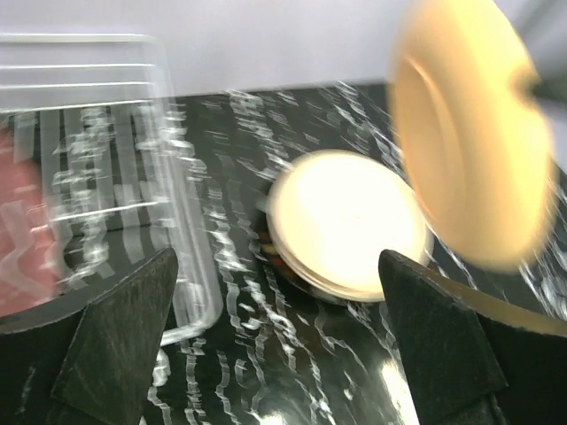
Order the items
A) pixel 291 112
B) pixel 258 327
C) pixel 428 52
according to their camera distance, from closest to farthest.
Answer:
pixel 428 52 → pixel 258 327 → pixel 291 112

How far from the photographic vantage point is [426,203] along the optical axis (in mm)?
269

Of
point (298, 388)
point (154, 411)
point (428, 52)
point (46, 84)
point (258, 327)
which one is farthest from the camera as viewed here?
point (46, 84)

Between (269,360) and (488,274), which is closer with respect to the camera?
(269,360)

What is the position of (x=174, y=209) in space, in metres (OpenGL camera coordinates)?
(-0.147, 0.009, -0.461)

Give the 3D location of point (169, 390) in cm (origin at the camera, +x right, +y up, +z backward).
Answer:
(-11.7, -17.8, -34.9)

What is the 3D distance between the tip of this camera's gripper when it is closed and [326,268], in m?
0.27

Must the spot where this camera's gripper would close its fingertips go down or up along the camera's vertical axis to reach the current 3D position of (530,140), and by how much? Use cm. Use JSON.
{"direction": "up", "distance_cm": 5.5}

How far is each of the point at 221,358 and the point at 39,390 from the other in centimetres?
33.5

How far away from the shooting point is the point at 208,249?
1.446 ft

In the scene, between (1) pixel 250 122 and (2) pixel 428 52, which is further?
(1) pixel 250 122

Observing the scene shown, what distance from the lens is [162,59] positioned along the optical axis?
51.0 centimetres

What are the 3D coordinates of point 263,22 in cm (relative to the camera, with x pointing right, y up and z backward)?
(-3.2, 29.3, -52.0)

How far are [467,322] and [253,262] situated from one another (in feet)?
1.23

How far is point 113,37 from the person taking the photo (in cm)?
45.5

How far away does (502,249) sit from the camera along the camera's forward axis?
208mm

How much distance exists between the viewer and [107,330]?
89 mm

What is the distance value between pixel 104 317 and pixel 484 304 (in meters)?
0.10

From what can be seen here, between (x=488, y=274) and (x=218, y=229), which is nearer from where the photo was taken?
(x=218, y=229)

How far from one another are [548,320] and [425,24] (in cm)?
18.9

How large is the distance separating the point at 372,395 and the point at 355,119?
1.516ft

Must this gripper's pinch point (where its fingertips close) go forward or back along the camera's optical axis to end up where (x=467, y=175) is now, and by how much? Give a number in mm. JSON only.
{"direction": "forward", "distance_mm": 52}

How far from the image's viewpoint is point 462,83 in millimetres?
181

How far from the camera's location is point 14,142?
46.2 centimetres

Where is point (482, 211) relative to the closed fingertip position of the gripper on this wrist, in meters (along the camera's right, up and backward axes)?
(0.119, 0.022, -0.053)

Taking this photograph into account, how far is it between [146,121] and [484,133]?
0.49 metres

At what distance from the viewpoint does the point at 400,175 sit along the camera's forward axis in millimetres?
588
